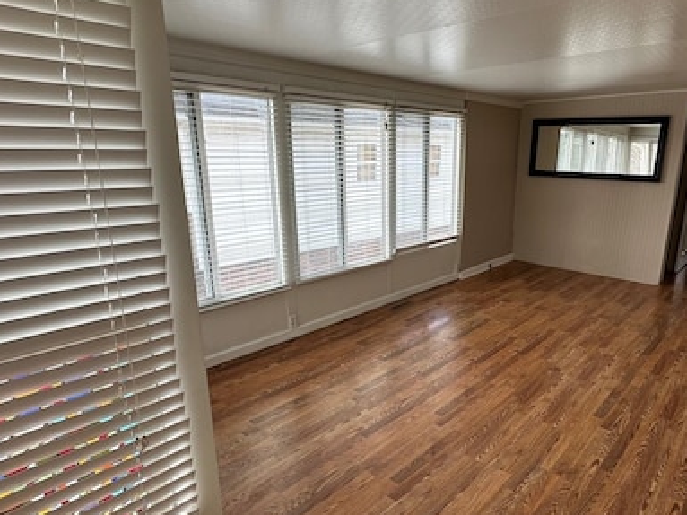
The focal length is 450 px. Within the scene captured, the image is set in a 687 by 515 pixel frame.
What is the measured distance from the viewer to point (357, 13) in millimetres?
2250

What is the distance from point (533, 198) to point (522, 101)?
4.05 feet

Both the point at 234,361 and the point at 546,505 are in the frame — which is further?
the point at 234,361

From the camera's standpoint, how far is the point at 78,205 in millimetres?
1116

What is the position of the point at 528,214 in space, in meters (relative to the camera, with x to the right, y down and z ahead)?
(2.54, -0.58, 5.86)

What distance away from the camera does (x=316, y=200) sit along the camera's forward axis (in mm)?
3836

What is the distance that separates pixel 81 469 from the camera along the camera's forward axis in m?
1.19

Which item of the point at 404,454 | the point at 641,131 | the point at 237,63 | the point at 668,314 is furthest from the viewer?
the point at 641,131

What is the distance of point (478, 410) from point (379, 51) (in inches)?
95.6

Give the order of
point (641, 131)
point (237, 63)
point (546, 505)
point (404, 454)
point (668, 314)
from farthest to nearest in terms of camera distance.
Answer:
point (641, 131) > point (668, 314) > point (237, 63) > point (404, 454) > point (546, 505)

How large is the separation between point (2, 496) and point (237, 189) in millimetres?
2458

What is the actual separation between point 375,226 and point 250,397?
2055mm

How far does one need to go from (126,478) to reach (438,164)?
4.27 meters

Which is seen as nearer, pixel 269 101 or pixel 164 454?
pixel 164 454

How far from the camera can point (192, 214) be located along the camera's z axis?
10.4ft

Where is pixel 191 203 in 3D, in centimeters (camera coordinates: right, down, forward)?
(-93, -33, 312)

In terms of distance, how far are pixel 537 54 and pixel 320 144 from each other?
1753 millimetres

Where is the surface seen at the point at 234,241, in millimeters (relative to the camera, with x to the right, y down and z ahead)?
(-740, -105, 3419)

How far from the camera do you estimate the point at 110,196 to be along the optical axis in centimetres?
115

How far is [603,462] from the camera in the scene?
208 centimetres

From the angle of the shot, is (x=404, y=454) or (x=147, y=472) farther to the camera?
(x=404, y=454)

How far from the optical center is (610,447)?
2.17 metres

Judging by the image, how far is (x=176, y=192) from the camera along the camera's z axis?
1.25 m
